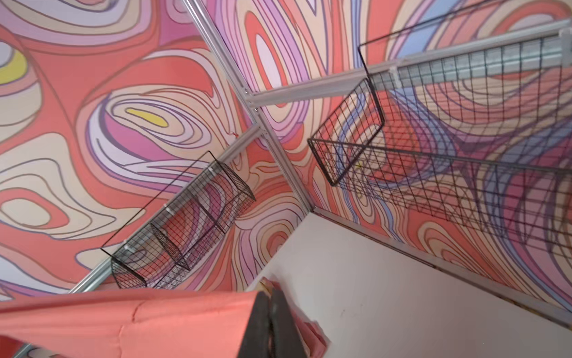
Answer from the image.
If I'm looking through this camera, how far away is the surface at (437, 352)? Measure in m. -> Roughly 0.463 meters.
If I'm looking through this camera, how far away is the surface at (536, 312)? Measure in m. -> Roughly 0.456 meters.
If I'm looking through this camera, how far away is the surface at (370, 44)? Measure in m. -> Roughly 0.377 meters.
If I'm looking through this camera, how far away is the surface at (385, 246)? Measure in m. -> Roughly 0.662 meters.
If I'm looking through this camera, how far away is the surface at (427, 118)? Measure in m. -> Roughly 0.396 meters.
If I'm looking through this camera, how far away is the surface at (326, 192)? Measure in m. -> Roughly 0.796 meters.
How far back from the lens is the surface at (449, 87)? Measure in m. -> Roughly 0.343 meters.
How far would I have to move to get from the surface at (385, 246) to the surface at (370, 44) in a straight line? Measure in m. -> Roughly 0.491 meters.
